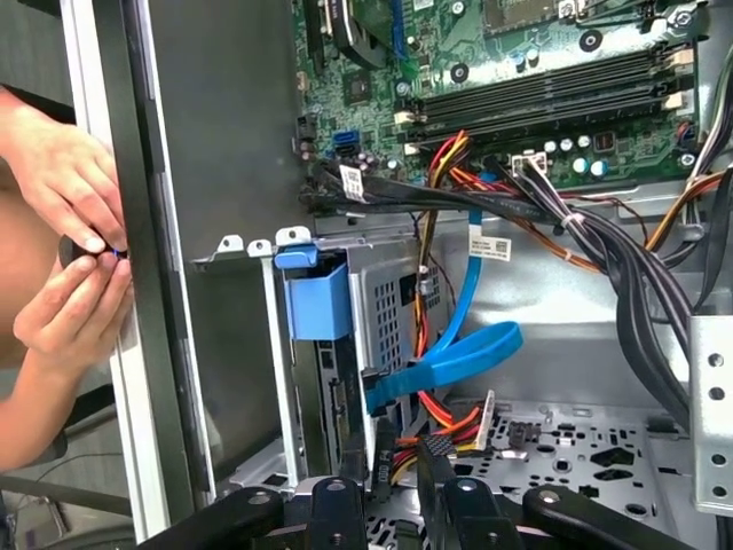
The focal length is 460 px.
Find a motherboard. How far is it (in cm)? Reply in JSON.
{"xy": [578, 86], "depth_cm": 25.4}
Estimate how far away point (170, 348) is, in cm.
20.8
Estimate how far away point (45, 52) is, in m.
1.80
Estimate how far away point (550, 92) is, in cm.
26.0
